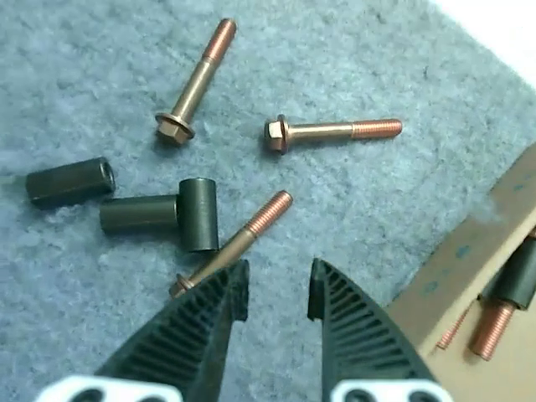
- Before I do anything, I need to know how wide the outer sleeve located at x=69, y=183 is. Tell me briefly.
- The outer sleeve located at x=69, y=183: about 18 mm.
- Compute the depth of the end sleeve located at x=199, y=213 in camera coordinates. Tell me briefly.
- Roughly 178 mm.
